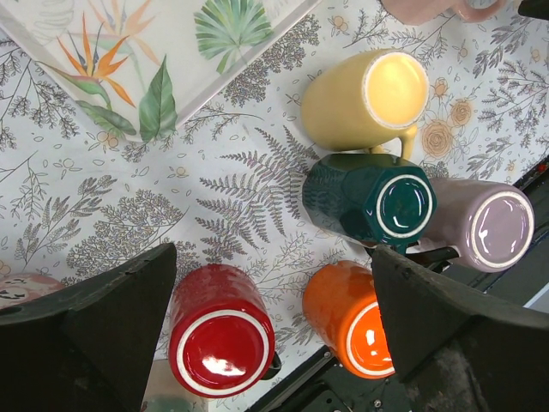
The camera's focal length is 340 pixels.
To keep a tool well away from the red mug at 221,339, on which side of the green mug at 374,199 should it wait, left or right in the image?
Right.
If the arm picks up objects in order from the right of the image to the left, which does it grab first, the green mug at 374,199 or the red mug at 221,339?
The green mug.
